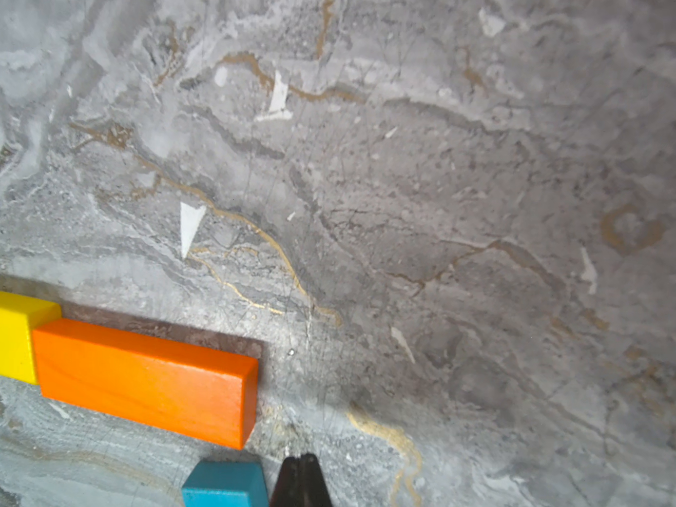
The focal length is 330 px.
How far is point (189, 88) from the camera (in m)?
0.107
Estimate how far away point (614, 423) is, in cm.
10.1
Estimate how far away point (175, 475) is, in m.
0.148
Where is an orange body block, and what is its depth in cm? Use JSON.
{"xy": [176, 386], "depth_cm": 11.8}
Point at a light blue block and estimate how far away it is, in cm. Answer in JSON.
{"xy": [224, 488], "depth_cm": 12.5}
